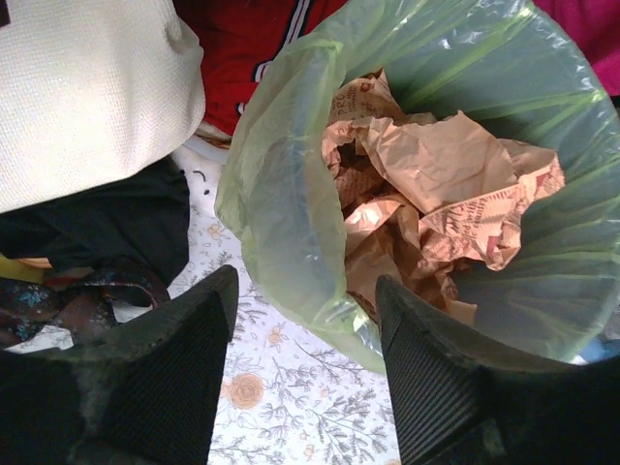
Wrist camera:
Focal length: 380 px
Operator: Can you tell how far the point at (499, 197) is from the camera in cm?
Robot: Approx. 21.6 cm.
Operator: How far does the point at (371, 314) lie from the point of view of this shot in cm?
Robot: Approx. 18.0 cm.
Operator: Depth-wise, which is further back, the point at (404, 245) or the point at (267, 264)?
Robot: The point at (404, 245).
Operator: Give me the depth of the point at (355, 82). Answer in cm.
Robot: Approx. 29.8 cm.
